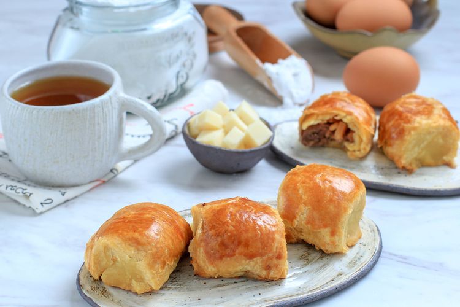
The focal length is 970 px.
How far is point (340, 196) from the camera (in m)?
0.602
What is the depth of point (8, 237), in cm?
63.7
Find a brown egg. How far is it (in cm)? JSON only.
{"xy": [381, 75], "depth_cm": 77.4}
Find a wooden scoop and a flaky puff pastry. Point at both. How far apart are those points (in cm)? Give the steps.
Wooden scoop: at (249, 43), depth: about 86.6 cm
Flaky puff pastry: at (137, 247), depth: about 56.5 cm
Offset in the image plane: about 16.8 cm
Depth offset = 86.6 - 56.5 = 30.1 cm
Total distance = sqrt(offset in the image plane^2 + depth offset^2) = sqrt(16.8^2 + 30.1^2) = 34.5 cm
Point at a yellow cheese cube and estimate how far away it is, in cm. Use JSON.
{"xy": [211, 137], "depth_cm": 68.9}
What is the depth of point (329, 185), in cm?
60.7
